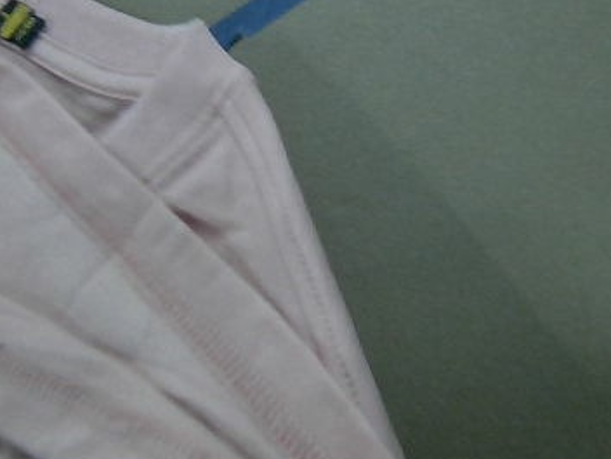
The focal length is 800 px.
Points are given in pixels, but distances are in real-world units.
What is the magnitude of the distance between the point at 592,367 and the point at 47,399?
0.144 m

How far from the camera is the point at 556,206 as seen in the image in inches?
8.14

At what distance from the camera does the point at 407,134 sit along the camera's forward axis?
0.722 feet

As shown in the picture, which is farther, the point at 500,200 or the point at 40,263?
the point at 40,263

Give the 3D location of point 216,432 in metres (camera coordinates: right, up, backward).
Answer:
(-0.023, -0.051, -0.206)

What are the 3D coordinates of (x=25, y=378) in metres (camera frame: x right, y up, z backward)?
(-0.077, -0.041, -0.224)

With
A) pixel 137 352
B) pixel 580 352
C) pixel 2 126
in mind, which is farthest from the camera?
pixel 2 126

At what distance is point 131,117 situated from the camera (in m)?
0.239

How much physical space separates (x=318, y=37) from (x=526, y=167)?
0.232ft

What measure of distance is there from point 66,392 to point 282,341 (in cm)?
6.1

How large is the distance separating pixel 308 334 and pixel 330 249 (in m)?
0.024

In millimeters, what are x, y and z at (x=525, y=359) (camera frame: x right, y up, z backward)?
(55, -33, -201)

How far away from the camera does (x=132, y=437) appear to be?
21.3 cm

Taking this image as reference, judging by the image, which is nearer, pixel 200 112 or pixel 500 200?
pixel 500 200

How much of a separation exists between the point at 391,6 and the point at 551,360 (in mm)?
108

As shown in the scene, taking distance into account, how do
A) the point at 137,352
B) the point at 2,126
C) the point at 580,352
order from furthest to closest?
the point at 2,126, the point at 137,352, the point at 580,352

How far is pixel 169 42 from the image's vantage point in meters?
0.241

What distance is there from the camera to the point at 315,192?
22.3cm

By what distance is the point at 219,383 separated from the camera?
0.210 metres

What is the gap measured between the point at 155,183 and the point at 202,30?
0.158 feet

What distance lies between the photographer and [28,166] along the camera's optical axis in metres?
0.239

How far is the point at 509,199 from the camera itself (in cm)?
21.0

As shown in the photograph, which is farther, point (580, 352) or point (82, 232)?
point (82, 232)
